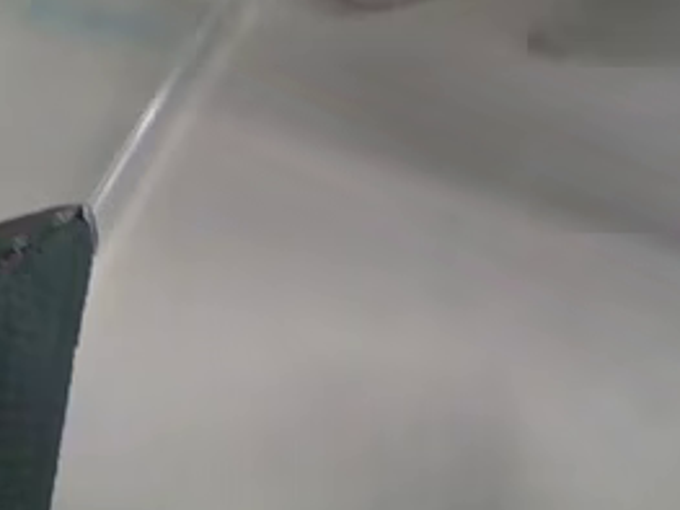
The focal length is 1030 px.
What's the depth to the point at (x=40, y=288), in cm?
8.6 cm
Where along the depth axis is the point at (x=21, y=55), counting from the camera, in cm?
18.9 cm
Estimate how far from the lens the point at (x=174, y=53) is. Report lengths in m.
0.195 m
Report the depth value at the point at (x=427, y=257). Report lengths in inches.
6.7 in
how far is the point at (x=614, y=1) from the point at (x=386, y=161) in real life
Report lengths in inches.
2.8 in
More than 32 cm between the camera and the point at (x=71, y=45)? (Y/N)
N
